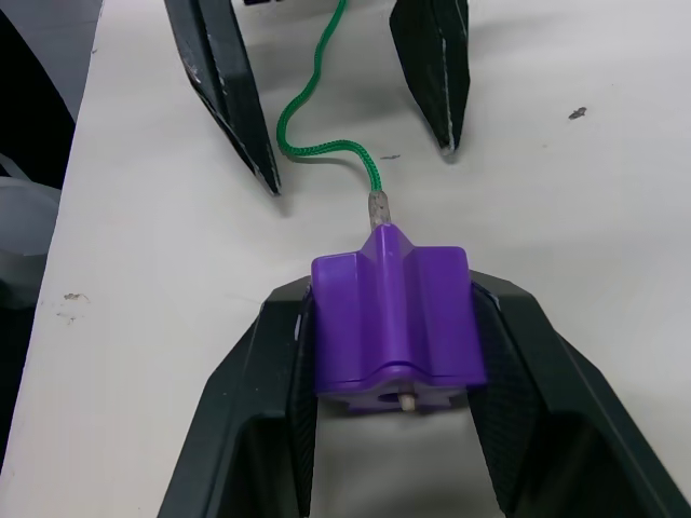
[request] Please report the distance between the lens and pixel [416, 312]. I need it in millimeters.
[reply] Looks like 77 mm.
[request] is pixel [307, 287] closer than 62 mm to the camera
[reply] No
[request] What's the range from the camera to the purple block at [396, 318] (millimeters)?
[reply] Estimated at 72 mm.
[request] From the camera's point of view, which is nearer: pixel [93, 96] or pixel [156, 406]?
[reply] Pixel [156, 406], it seems.
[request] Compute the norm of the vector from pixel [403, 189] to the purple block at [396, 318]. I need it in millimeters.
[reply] Around 57 mm.
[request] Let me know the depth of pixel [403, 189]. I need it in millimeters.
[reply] The camera is 121 mm from pixel [403, 189].
